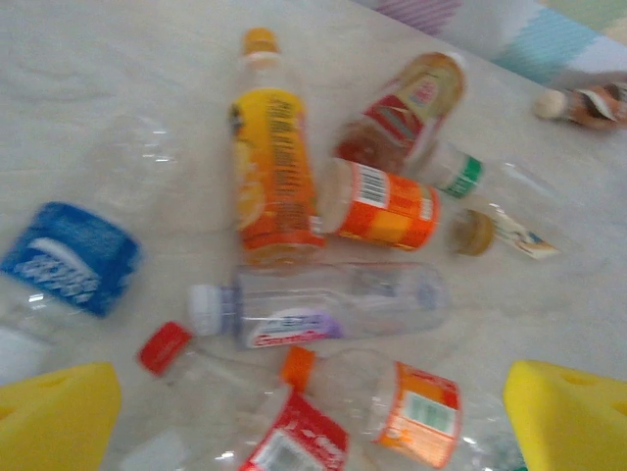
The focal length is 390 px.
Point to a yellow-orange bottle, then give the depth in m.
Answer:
(272, 162), 0.264 m

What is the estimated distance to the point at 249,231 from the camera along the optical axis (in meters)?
0.25

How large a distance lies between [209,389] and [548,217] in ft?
1.11

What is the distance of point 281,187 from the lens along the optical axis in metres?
0.26

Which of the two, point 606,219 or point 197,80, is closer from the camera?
point 197,80

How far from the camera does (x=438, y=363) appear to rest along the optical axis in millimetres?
316

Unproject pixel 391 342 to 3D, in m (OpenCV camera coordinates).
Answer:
(0.067, 0.085, 0.308)

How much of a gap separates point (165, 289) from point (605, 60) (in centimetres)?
59.2

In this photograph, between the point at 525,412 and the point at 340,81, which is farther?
the point at 340,81

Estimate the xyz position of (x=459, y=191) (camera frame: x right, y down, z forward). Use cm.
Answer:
(13.9, -4.1, 35.0)

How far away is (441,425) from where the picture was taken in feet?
0.74

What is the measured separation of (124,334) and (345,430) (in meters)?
0.15

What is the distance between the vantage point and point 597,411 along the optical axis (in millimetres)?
66

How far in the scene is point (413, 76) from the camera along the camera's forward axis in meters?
0.34

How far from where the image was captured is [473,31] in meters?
0.48

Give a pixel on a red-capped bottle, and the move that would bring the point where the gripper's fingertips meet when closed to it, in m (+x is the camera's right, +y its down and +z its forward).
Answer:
[285, 436], offset (-0.013, 0.070, 0.108)

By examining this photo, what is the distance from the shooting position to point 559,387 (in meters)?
0.07

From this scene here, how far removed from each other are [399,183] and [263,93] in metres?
0.12

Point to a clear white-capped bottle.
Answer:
(323, 303)

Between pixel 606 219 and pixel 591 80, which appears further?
pixel 591 80
